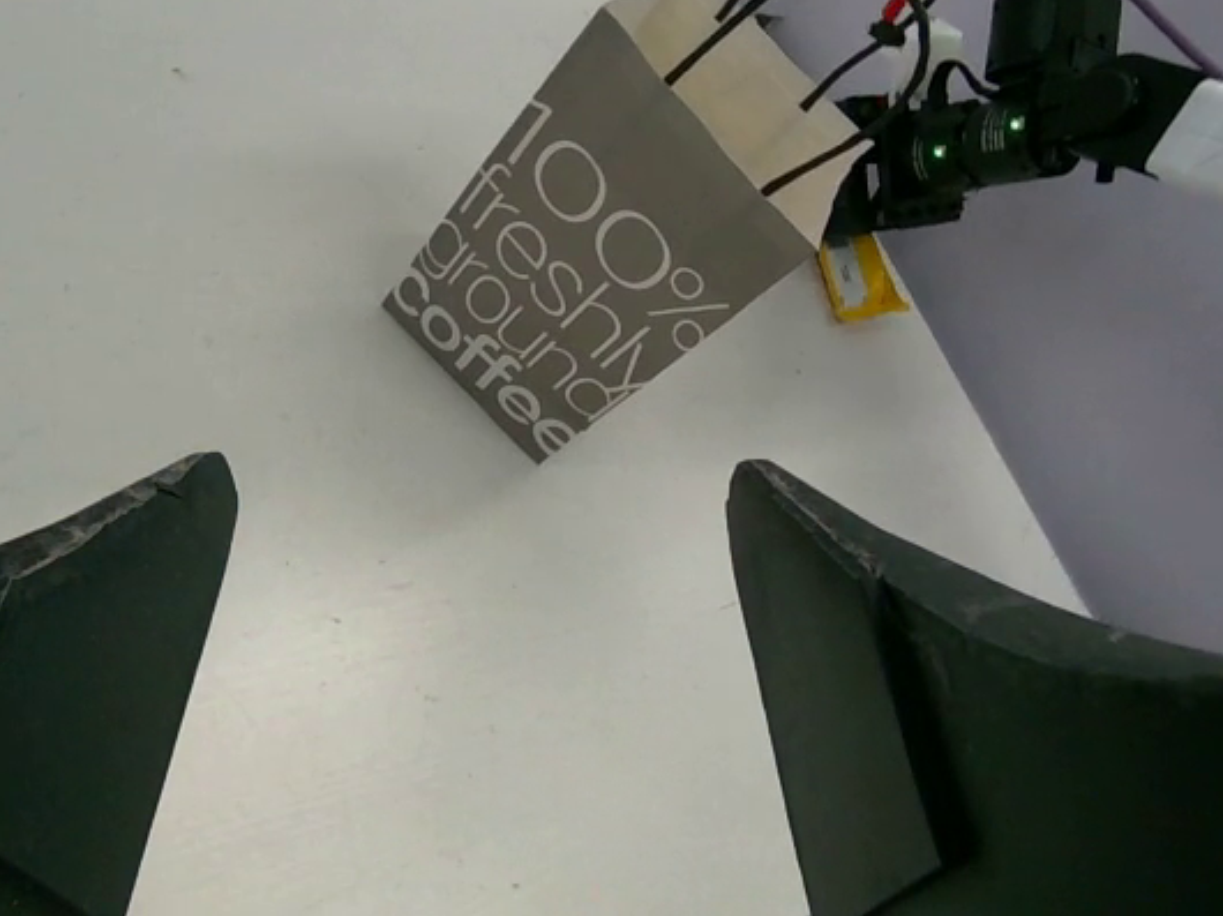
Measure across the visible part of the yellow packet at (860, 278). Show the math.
Real span ≈ 5.2 cm
Edges: (826, 287), (892, 271)
Apparent span = √((892 - 826)² + (287 - 271)²) = 68 px
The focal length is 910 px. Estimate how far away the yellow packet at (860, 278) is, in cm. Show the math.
Distance from the camera = focal length × real span / apparent span = 910 × 5.2 / 68 = 69.6 cm
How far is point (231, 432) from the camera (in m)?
0.436
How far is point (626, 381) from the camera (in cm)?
44.1
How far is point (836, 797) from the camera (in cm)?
10.1
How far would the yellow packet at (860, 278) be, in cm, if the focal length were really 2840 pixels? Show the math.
Distance from the camera = focal length × real span / apparent span = 2840 × 5.2 / 68 = 217.2 cm
